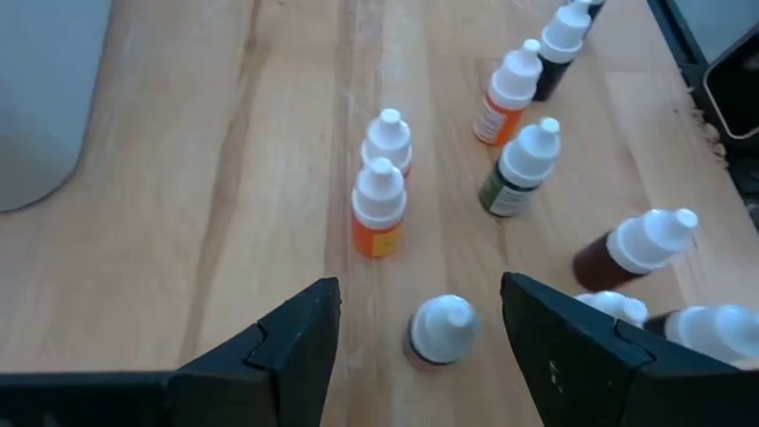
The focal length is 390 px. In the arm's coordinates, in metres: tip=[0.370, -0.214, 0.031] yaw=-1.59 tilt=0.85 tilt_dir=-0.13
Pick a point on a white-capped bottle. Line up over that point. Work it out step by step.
White-capped bottle: pixel (441, 329)
Going straight down, the gripper lands at: (398, 317)
Offset right in the image ≈ 0.004 m
Offset up in the image ≈ -0.013 m
Image right, in the arm's axes = (cos(yaw), sin(yaw)) = (cos(-1.59), sin(-1.59)) = (-0.019, -1.000)
Image up, in the arm's axes = (-sin(yaw), cos(yaw)) = (1.000, -0.019)
Move = offset right × image right + offset up × image up = 0.004 × (-0.019, -1.000) + (-0.013) × (1.000, -0.019) = (-0.013, -0.004) m
Target = tip + move = (0.370, -0.214) + (-0.013, -0.004) = (0.357, -0.218) m
Length of the move = √((-0.013)² + (-0.004)²) = 0.014 m
Already lined up (within 0.02 m)? 0.014 < 0.02, so yes
